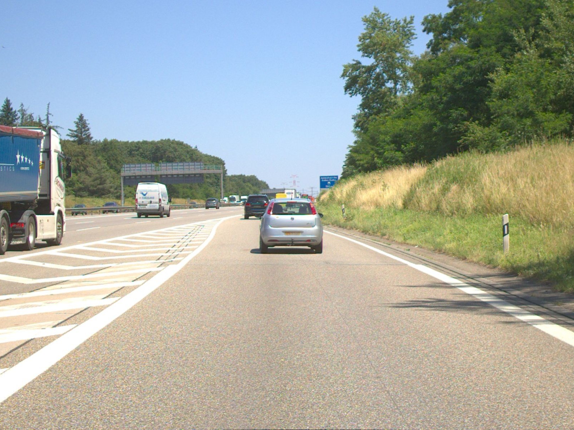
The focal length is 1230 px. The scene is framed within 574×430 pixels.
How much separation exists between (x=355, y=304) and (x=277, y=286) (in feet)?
11.1

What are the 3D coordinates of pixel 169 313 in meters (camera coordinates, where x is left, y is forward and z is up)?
(1.56, 16.29, -1.30)

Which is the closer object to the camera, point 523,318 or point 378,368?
point 378,368

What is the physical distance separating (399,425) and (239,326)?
21.2 ft

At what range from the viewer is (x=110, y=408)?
8990mm

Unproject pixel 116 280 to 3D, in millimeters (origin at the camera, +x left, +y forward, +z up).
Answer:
(3131, 22657, -1190)

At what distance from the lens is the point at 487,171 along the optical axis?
4444 centimetres

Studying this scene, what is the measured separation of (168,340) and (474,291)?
8043 mm

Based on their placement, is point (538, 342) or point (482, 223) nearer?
point (538, 342)

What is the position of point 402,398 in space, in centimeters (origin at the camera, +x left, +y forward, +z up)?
(-88, 932, -139)

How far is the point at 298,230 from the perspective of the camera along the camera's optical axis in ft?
103

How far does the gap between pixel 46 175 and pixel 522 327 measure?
82.1 ft

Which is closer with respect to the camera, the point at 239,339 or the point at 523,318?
the point at 239,339

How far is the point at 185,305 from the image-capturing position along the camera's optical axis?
17.6 m

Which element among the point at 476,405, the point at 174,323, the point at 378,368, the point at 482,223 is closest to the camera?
the point at 476,405

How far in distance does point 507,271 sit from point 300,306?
792 centimetres

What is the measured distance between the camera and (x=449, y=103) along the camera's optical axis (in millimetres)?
75851

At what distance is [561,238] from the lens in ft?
86.6

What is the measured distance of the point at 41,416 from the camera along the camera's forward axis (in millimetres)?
8661

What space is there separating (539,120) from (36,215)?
87.9 feet

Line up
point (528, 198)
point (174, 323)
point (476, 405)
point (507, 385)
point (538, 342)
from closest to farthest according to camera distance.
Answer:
point (476, 405), point (507, 385), point (538, 342), point (174, 323), point (528, 198)

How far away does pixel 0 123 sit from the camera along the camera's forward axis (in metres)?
30.9

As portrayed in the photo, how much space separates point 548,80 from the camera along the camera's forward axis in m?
54.6
